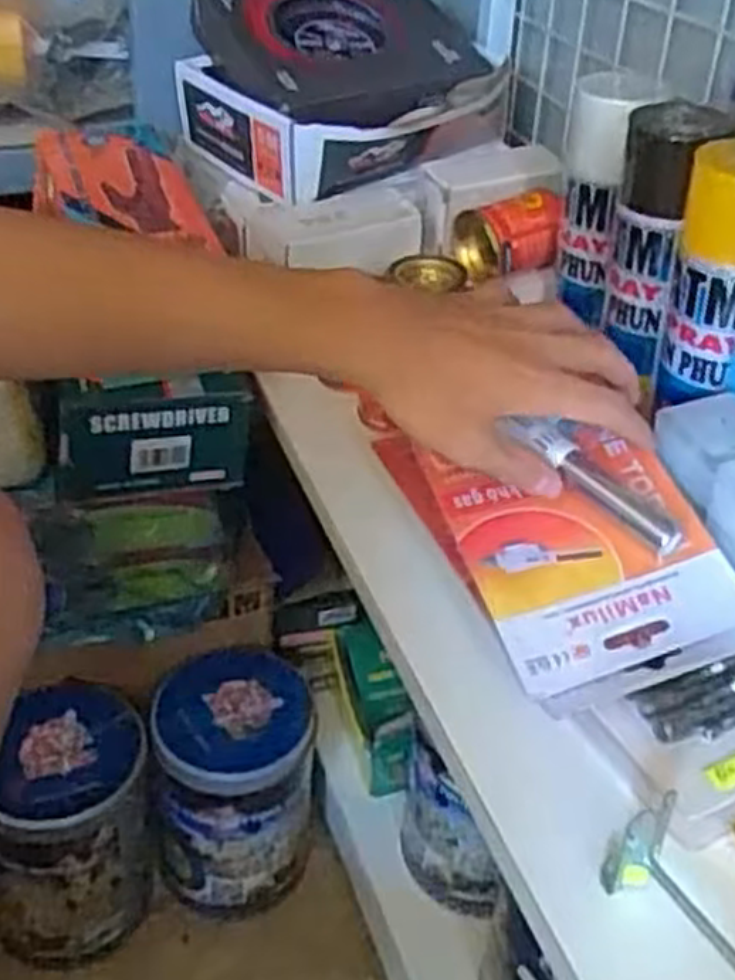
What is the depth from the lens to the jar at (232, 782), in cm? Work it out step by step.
Edges: (231, 648), (231, 918)
True size across the line of sight ≈ 20.3 cm
Apparent size = 918 - 648 = 270 px
Focal length ≈ 1060 px
Distance = focal length × true size / apparent size = 1060 × 20.3 / 270 = 79.7 cm
